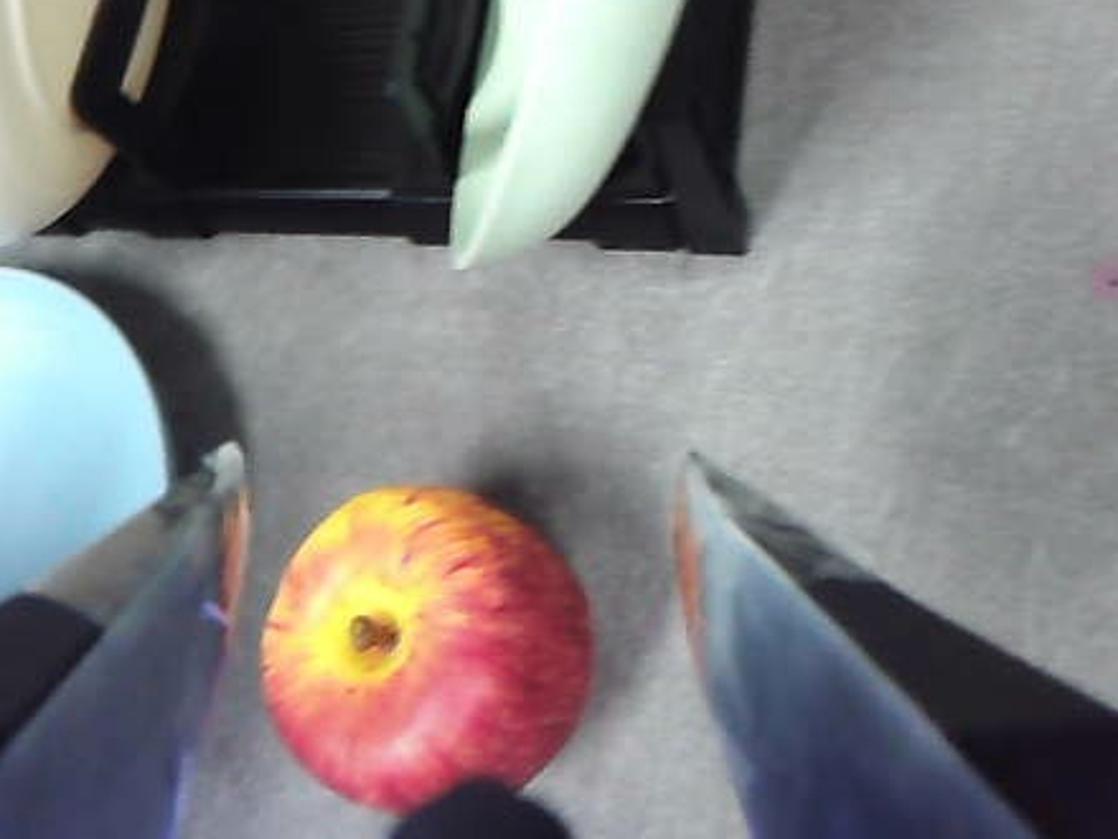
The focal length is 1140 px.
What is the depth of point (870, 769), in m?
0.086
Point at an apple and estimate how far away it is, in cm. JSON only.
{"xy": [428, 639], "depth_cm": 23.9}
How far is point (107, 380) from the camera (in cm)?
36.0
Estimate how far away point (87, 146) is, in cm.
33.6
